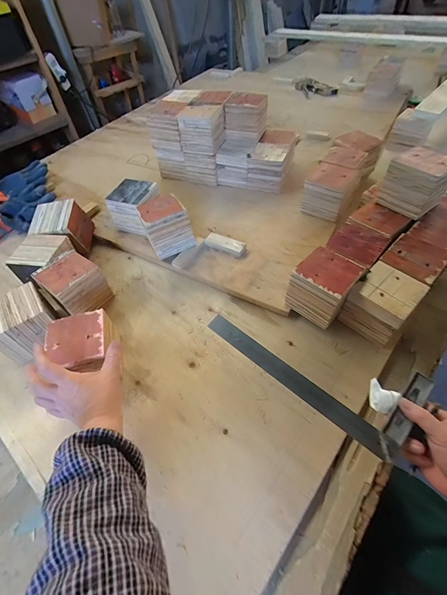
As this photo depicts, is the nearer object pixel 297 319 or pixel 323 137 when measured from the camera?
pixel 297 319

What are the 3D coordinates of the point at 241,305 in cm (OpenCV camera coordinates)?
(3.7, 1.6, 59.0)

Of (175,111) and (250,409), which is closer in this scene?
(250,409)

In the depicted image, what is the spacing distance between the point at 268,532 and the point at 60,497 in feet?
0.84

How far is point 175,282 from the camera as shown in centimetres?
64.0

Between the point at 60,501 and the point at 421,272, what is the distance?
612 millimetres

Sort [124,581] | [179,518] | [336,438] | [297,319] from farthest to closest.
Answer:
[297,319]
[336,438]
[179,518]
[124,581]

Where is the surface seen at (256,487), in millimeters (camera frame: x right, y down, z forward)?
(47, 265, 408)

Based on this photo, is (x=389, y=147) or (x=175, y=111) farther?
(x=389, y=147)

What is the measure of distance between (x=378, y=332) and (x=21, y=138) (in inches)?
100.97

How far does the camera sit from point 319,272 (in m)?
0.49

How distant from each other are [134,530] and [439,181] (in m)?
0.73

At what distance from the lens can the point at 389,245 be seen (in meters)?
0.57

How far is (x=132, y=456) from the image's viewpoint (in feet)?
1.15

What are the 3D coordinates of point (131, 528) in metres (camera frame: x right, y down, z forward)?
(-0.086, 0.217, 0.276)

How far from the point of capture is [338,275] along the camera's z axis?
1.584ft

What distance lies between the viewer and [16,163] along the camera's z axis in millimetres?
2064

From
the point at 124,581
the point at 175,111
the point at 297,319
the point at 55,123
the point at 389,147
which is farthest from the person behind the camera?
the point at 55,123

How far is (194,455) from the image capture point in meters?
0.43

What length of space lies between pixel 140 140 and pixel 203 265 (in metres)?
0.80

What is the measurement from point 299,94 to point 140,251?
172.1 centimetres

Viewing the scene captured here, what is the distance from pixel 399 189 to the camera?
610mm

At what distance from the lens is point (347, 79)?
6.924 ft
